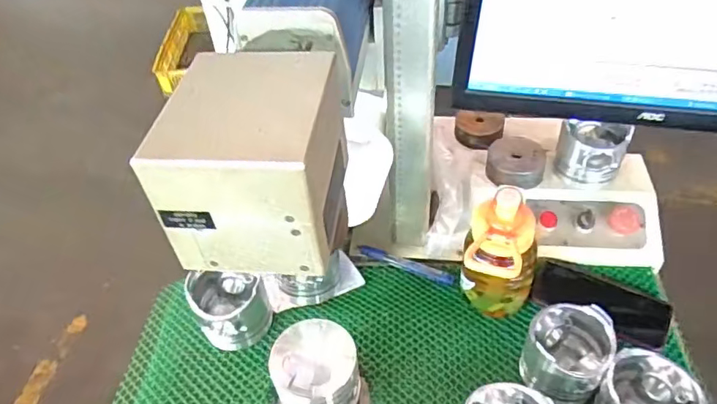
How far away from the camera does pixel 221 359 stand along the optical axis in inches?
26.21

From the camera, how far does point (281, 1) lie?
42.5 cm

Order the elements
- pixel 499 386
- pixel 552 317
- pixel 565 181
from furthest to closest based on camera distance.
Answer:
1. pixel 565 181
2. pixel 552 317
3. pixel 499 386

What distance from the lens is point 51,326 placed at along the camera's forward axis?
1731 mm

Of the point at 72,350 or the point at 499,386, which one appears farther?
the point at 72,350

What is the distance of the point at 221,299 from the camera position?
69.1cm

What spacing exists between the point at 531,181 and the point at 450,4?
1.043 feet

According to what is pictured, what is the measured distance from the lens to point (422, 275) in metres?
0.740

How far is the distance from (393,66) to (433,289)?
0.308 m

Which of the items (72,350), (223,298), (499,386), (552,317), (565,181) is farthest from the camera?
(72,350)

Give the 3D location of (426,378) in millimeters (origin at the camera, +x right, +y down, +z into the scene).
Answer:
(81, 209, 631)

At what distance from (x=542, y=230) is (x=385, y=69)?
341 millimetres

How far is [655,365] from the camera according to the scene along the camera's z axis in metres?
0.568

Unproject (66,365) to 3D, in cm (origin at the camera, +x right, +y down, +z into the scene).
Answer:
(-82.5, 46.2, 150.8)

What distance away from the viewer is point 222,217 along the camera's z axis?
306 millimetres

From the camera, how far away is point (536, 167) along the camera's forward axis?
77.2 cm

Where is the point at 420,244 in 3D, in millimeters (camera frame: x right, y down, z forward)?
(90, 62, 779)

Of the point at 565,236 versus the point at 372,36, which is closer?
the point at 372,36

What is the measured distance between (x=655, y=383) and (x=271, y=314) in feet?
1.487

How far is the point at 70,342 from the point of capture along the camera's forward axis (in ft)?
5.015

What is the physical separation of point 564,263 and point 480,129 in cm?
29.7

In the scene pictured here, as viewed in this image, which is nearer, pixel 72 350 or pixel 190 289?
pixel 190 289

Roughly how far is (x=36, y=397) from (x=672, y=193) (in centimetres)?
203.9
